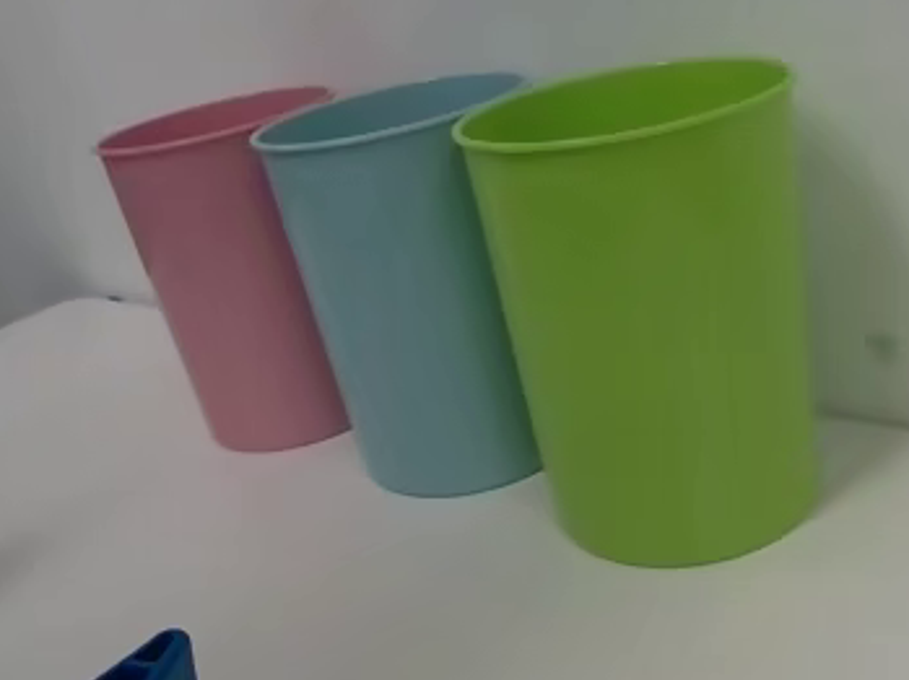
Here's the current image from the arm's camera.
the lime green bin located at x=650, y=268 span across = 5.6 inches
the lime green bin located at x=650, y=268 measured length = 10.5 inches
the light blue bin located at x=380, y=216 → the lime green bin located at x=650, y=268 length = 6.5 inches
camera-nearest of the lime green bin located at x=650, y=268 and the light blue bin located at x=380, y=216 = the lime green bin
